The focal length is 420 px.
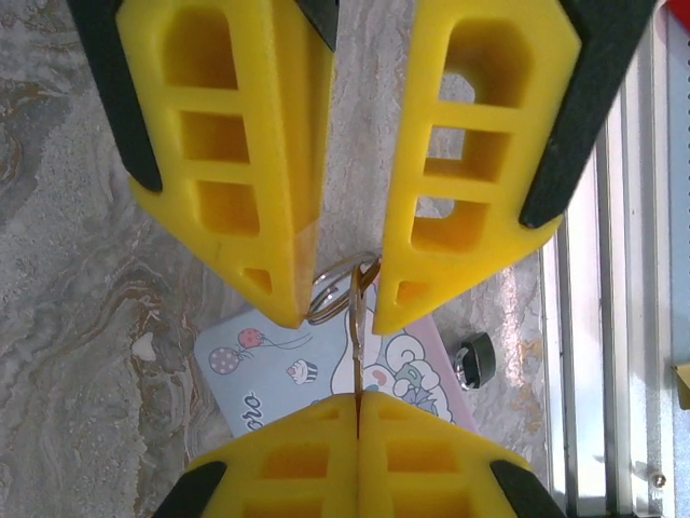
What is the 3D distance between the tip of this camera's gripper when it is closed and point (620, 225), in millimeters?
249

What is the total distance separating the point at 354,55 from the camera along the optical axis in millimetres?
242

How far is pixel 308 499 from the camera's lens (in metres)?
0.06

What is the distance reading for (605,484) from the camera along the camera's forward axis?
28.3 cm

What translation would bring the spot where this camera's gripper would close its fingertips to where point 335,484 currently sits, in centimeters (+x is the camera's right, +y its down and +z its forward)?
(-0.3, -0.3, -3.5)

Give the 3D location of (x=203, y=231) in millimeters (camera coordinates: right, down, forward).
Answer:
(-23, -5, 70)

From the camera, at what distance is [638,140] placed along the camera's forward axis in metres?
0.26

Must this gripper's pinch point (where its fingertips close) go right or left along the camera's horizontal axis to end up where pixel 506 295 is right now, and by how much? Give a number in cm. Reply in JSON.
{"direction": "right", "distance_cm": 10.2}

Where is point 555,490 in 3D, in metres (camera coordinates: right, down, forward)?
(0.144, 0.156, 0.283)

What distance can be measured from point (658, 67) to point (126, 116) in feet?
1.01

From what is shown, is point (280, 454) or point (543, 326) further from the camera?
point (543, 326)

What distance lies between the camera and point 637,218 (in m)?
0.26

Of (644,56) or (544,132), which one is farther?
(644,56)

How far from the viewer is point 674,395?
0.28m

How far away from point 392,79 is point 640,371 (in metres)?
0.25

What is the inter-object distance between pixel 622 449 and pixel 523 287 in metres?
0.13

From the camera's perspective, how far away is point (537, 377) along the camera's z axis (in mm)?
275

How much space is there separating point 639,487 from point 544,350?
118 millimetres

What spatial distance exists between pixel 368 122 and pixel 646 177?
0.18 meters

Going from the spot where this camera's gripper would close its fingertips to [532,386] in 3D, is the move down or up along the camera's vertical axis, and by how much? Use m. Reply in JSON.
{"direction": "down", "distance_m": 0.049}

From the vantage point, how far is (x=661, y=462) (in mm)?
281

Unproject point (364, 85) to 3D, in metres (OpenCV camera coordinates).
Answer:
(0.013, -0.100, 0.243)

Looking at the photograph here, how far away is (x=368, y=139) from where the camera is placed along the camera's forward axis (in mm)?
247
